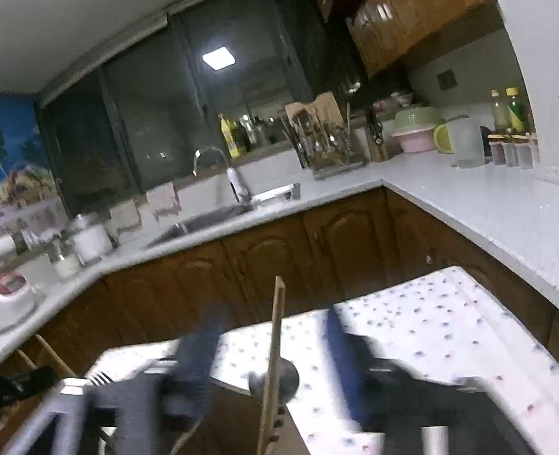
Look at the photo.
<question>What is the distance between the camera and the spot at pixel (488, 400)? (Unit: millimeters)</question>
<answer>62 mm or so.</answer>
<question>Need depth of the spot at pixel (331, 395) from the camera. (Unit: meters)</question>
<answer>Around 0.324 m.</answer>
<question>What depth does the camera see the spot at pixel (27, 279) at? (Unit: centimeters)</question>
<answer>The spot at pixel (27, 279) sits about 127.9 cm away.</answer>
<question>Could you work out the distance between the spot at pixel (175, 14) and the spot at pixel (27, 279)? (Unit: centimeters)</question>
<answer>roughly 196.7 cm</answer>
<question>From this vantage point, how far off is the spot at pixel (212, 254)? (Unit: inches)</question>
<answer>It's about 50.1 in away.</answer>
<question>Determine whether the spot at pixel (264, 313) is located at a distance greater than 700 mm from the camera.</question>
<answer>yes</answer>
